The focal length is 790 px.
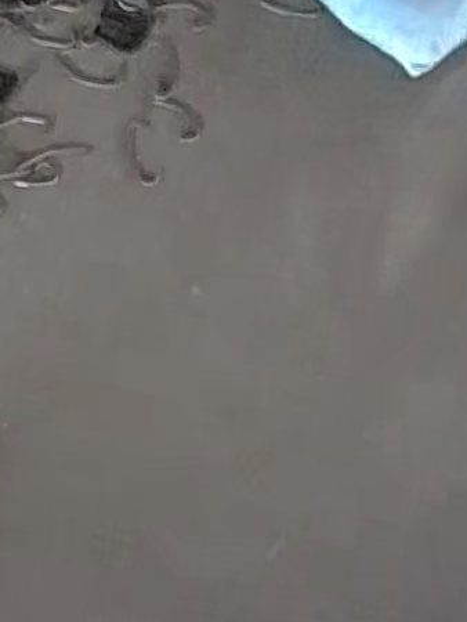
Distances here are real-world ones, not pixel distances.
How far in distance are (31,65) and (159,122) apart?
7.6 centimetres

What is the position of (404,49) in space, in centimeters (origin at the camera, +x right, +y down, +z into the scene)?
(8.4, -13.0, 39.0)

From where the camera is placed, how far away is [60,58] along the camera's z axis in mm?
405

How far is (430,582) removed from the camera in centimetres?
32.4

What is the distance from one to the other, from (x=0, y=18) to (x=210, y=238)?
17.1 cm

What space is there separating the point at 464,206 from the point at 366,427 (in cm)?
11.9

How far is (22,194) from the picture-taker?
1.231ft

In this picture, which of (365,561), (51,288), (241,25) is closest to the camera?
(365,561)

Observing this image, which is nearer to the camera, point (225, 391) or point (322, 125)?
point (225, 391)

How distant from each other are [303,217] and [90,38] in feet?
0.49

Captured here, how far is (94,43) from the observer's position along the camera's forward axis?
408mm

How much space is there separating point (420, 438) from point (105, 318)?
0.15 meters

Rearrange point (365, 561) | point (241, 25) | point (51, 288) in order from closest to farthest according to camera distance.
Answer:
point (365, 561) < point (51, 288) < point (241, 25)

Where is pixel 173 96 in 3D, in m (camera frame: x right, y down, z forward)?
(-0.030, -0.109, 0.398)

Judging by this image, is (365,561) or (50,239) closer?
(365,561)

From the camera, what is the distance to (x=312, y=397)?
350 millimetres

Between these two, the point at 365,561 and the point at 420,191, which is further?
the point at 420,191

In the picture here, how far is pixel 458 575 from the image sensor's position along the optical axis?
325mm

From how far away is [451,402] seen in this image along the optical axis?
0.35 m

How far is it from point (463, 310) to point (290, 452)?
0.338ft

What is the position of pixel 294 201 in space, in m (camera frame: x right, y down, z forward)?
(0.030, -0.053, 0.380)

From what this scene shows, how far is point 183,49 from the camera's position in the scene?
408 millimetres

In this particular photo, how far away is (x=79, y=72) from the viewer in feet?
1.32
